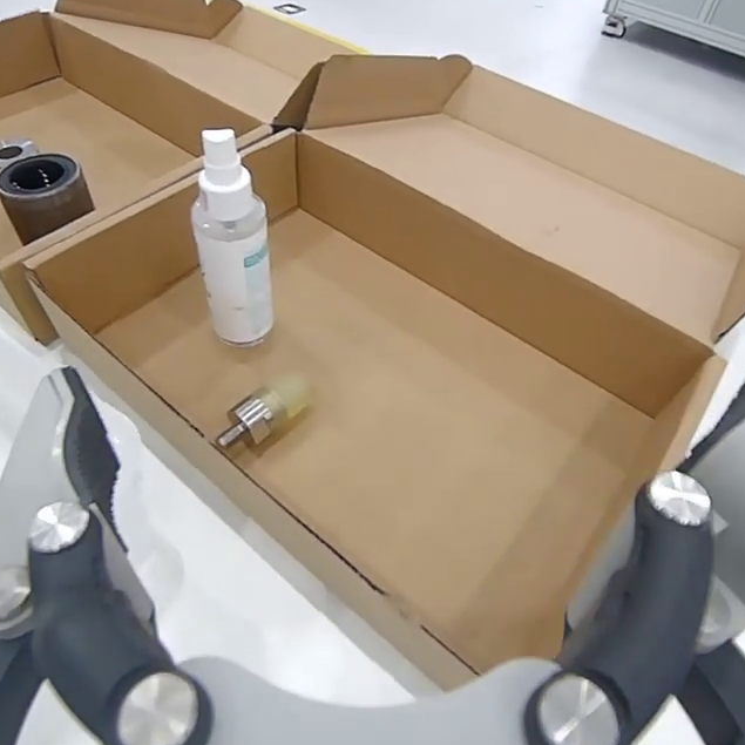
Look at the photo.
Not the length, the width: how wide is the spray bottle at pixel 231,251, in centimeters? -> 3.8 centimeters
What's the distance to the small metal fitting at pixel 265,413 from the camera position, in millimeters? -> Its depth is about 309 millimeters.
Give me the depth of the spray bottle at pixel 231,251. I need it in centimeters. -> Around 30.2 centimeters.
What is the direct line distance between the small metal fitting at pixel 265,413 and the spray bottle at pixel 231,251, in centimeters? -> The distance is about 9.0 centimeters.
